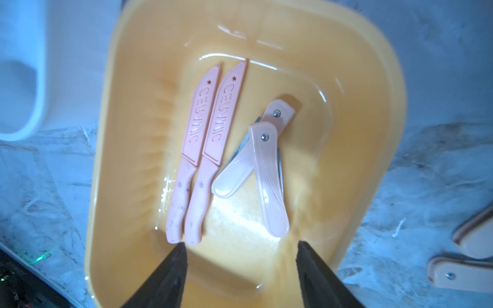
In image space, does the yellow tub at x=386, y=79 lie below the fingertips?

No.

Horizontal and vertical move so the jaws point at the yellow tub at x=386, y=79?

About 2.5 inches to the right and 3.2 inches up.

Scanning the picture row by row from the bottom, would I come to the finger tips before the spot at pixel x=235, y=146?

Yes.

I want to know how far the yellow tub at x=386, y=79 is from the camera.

The depth is 3.1 inches.

